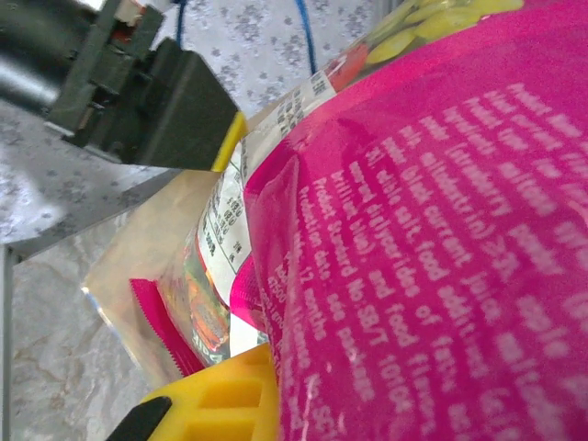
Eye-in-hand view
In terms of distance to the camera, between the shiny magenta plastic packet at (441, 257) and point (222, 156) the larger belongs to point (222, 156).
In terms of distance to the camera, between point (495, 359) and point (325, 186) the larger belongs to point (325, 186).
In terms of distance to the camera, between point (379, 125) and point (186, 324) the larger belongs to point (186, 324).
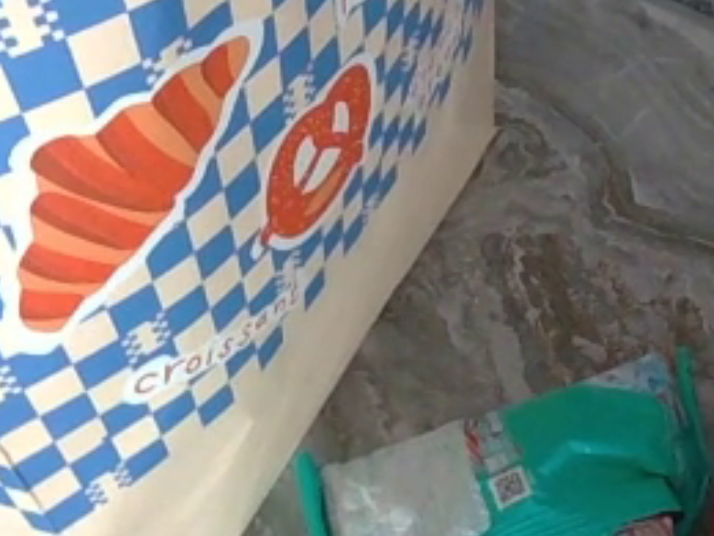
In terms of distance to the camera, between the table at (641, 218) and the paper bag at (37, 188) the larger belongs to the table.
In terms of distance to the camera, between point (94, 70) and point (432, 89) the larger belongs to point (432, 89).
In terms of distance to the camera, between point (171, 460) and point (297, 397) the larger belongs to point (297, 397).
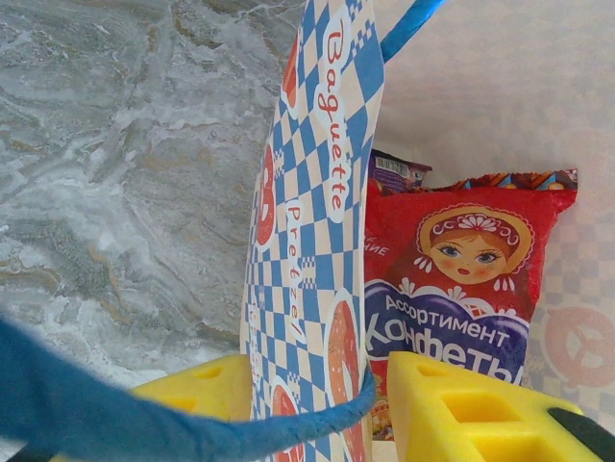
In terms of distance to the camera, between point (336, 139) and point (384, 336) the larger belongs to point (384, 336).
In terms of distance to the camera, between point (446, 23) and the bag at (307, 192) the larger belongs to point (446, 23).
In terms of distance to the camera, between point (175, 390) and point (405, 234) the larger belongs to point (405, 234).
